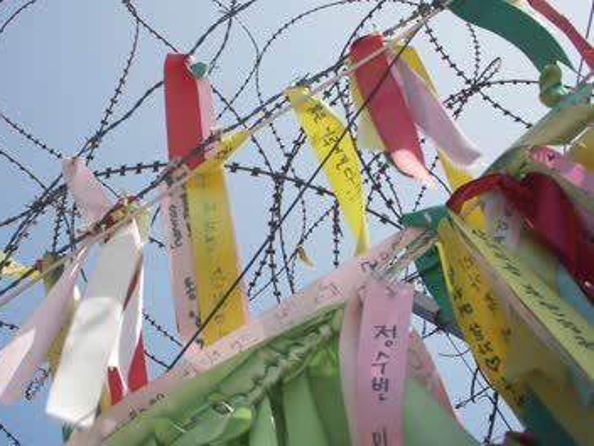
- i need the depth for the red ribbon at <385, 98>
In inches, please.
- Depth: 57.3 inches.
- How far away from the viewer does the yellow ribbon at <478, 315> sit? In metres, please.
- Its depth is about 1.222 metres.
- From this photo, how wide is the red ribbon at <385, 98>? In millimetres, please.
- Around 44 millimetres across.
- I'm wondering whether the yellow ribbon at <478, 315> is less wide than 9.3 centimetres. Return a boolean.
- true
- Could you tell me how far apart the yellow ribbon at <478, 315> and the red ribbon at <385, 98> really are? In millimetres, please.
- Just about 341 millimetres.
